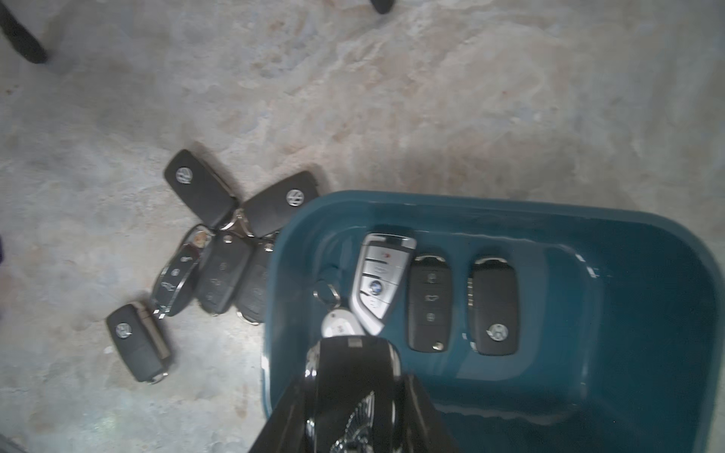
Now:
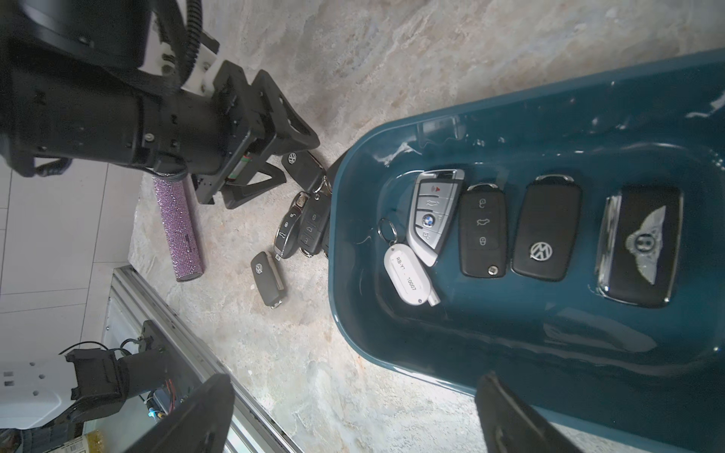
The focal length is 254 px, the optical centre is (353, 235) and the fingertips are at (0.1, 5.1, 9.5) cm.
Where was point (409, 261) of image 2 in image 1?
[352, 331]
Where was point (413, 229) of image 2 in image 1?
[357, 295]
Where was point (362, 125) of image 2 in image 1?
[293, 151]
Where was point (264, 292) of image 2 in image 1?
[133, 362]
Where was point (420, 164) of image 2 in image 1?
[366, 221]
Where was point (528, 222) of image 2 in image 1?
[483, 305]
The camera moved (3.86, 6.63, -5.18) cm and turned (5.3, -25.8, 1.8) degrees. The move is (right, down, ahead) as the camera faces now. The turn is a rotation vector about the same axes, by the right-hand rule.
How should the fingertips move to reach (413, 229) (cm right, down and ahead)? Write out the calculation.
Same point in image 1: (357, 295)
Lens distortion: small
Corrected for the turn = (357, 295) rotated by (-5.3, 25.8, -1.8) degrees = (486, 328)
Disparity in y = 328 - 229 = 99 px
Pixels from centre = 328 - 235 = 93 px
Depth = (focal length * move down - pixels from centre * move ahead) / disparity = (254 * 6.63 - 93 * (-5.18)) / 99 = (1684.02 - (-481.74)) / 99 = 2165.76 / 99 = 21.9 cm
Right of the camera = (x - centre x) * depth / focal length = (413 - 353) * 21.9 / 254 = 5.2 cm
Down from the camera = (y - centre y) * depth / focal length = (229 - 235) * 21.9 / 254 = -0.5 cm
Offset = (right, down, depth) - fingertips = (5.2, -0.5, 21.9) - (0.1, 5.1, 9.5) = (5.1, -5.6, 12.4) cm
Between the fingers? no
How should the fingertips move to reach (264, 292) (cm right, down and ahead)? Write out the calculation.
Same point in image 1: (133, 362)
Lens distortion: small
Corrected for the turn = (133, 362) rotated by (-5.3, 25.8, -1.8) degrees = (283, 365)
Disparity in y = 365 - 292 = 73 px
Pixels from centre = 365 - 235 = 130 px
Depth = (focal length * move down - pixels from centre * move ahead) / disparity = (254 * 6.63 - 130 * (-5.18)) / 73 = (1684.02 - (-673.4)) / 73 = 2357.42 / 73 = 32.3 cm
Right of the camera ~ -11.3 cm
Down from the camera ~ 6.7 cm
Offset = (right, down, depth) - fingertips = (-11.3, 6.7, 32.3) - (0.1, 5.1, 9.5) = (-11.4, 1.6, 22.8) cm
Between the fingers? no
